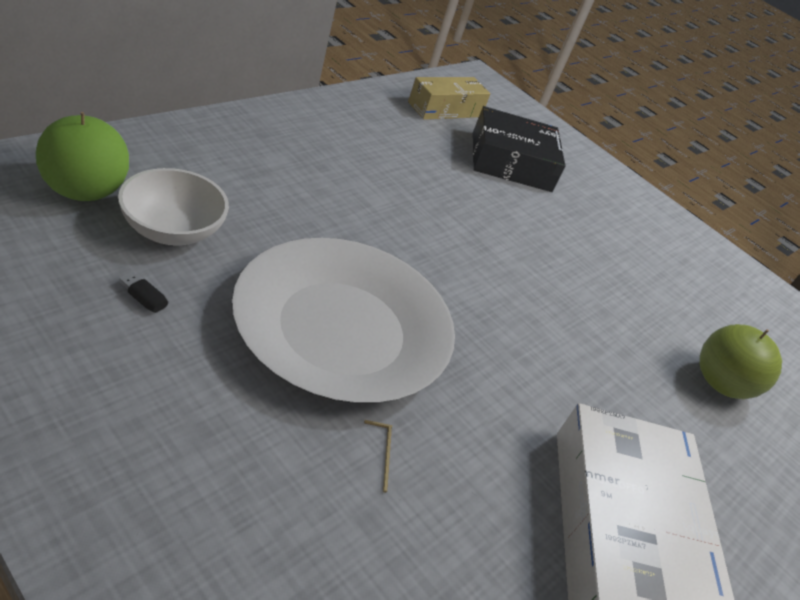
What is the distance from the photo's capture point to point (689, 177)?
7.958 ft

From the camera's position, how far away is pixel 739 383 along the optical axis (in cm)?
61.3

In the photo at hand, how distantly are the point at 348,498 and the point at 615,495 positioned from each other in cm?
17.6

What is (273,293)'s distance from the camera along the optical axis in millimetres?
574

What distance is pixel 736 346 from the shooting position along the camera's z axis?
61.4 centimetres

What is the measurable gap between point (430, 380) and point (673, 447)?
182 mm

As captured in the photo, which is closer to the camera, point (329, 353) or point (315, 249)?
point (329, 353)

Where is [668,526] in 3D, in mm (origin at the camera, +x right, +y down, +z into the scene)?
(175, 147, 476)

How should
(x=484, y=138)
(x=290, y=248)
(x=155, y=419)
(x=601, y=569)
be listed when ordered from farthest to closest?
(x=484, y=138) > (x=290, y=248) > (x=155, y=419) > (x=601, y=569)

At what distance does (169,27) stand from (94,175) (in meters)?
0.562

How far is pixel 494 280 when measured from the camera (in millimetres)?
677

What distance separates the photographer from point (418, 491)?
0.490 m

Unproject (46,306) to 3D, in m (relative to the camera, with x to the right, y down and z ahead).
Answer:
(-0.250, 0.005, 0.517)

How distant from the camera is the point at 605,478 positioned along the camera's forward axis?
49.0 cm

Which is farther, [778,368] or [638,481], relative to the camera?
[778,368]

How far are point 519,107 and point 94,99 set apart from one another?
0.596 meters

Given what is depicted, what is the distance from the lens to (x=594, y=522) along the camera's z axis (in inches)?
18.19

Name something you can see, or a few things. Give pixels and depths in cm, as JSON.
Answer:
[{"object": "hex key", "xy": [387, 450], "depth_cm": 50.4}, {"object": "box", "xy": [448, 97], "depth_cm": 85.2}]
